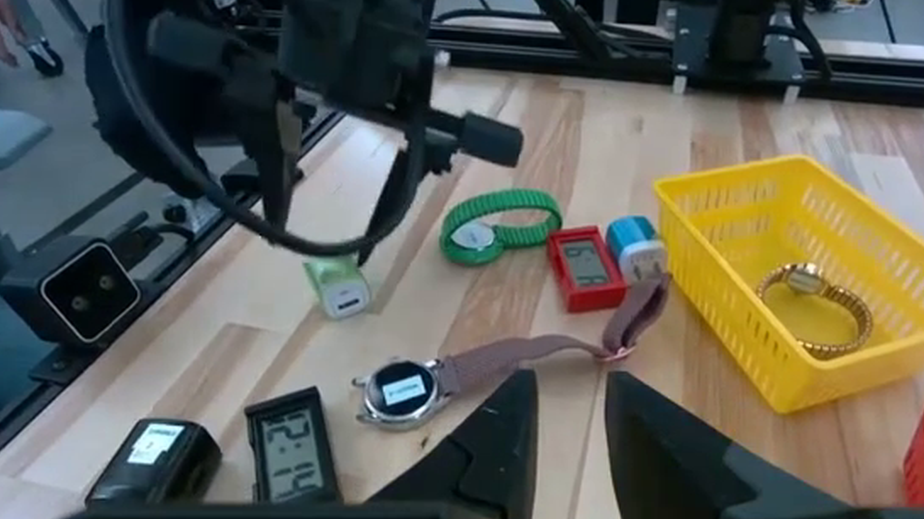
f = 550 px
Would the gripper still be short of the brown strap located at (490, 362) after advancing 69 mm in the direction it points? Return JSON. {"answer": true}
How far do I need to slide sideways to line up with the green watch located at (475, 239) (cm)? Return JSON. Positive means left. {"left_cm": 4.0}
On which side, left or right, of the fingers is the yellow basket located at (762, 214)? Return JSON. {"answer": "right"}
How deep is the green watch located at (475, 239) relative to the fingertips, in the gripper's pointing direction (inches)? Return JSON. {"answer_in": 10.1}
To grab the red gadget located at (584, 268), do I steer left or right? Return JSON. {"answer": "right"}
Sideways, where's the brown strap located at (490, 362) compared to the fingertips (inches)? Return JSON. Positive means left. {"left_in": 1.0}
